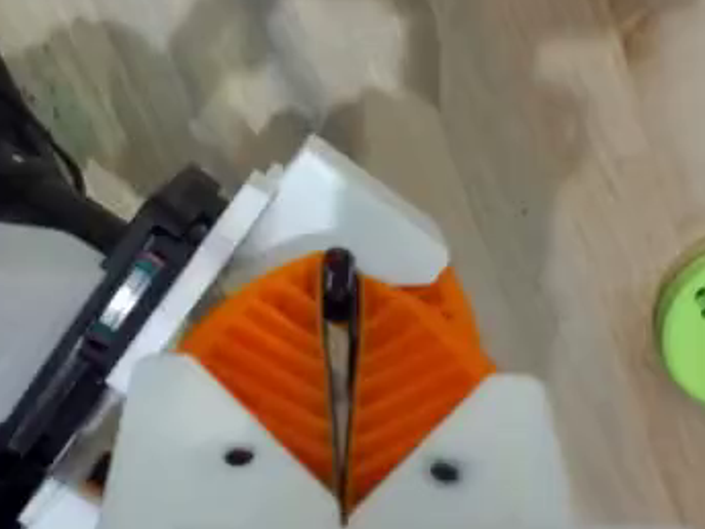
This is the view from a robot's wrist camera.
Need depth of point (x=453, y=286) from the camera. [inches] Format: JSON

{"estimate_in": 8.4}

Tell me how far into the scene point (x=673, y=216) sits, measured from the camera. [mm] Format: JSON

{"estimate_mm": 374}

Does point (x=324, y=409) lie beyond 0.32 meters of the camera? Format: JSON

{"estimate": false}

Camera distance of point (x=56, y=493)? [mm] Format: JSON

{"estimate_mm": 233}

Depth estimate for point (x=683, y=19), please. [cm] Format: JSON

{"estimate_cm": 34.4}

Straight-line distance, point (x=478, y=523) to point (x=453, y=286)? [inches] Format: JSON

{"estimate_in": 4.1}

